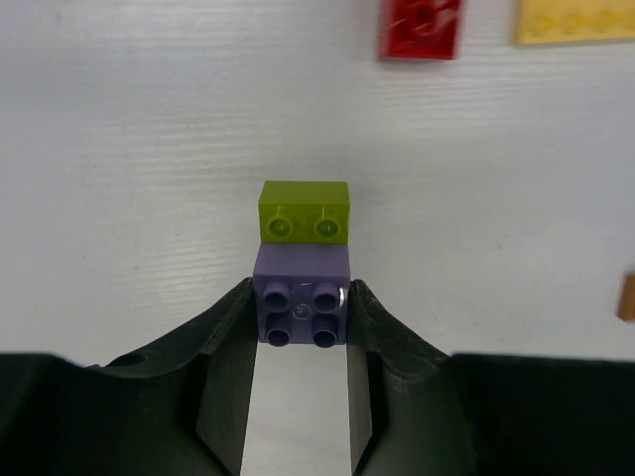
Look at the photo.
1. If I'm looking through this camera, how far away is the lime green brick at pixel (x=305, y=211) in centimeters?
13.2cm
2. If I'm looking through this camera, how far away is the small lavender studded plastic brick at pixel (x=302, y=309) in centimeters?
12.7cm
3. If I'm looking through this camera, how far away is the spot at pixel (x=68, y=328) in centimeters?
22.2cm
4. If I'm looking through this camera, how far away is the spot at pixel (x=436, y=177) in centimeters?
21.3cm
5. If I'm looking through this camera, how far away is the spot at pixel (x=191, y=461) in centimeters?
7.4cm
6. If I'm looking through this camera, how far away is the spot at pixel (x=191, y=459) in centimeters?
7.3cm
